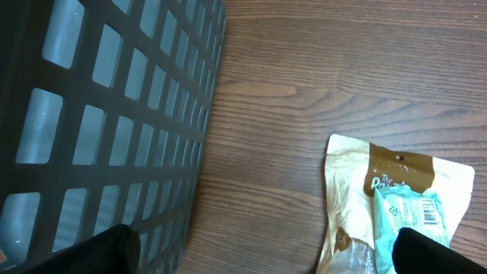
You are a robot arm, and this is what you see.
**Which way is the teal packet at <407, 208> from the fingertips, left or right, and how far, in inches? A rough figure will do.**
right by 5 in

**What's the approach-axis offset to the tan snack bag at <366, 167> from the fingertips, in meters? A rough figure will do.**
0.17 m

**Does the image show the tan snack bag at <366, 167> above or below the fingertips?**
above

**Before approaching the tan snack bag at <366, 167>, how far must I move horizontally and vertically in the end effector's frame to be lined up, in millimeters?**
right by 109 mm, down by 66 mm

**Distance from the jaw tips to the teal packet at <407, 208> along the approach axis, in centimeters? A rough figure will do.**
13 cm

